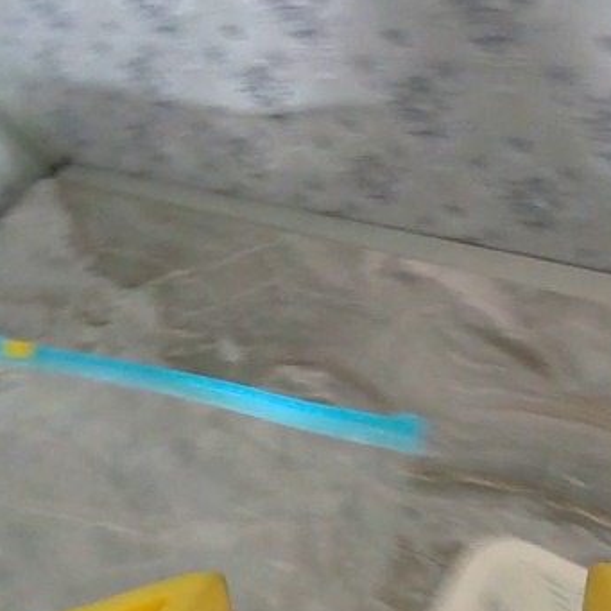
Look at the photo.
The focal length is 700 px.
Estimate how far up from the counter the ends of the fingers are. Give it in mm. I'd estimate 245 millimetres.
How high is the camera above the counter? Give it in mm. The camera is at 338 millimetres.
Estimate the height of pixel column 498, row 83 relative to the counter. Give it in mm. It's 120 millimetres up.
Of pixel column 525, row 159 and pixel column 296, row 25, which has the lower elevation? Pixel column 525, row 159 is lower.
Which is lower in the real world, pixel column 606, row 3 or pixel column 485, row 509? It's pixel column 485, row 509.
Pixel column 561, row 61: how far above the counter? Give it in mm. It's 135 millimetres up.
